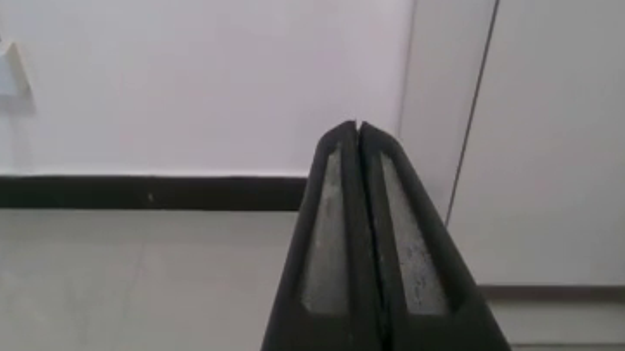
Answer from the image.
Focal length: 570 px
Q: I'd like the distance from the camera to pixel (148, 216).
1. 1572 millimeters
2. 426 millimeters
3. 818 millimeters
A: 3. 818 millimeters
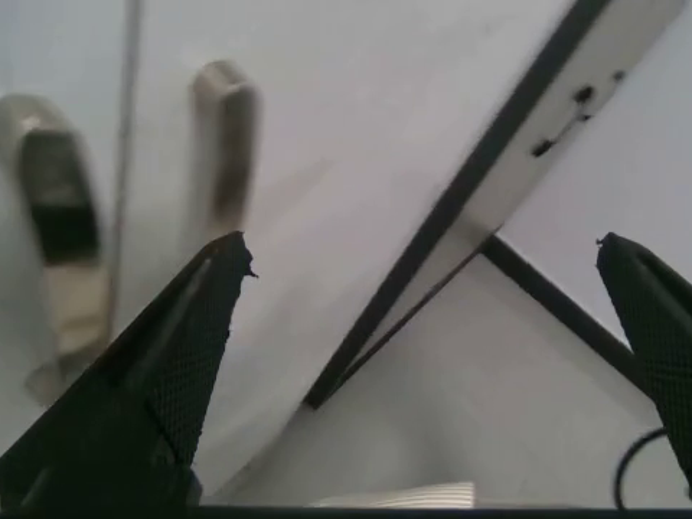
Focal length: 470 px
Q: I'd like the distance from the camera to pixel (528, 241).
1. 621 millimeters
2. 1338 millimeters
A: 2. 1338 millimeters
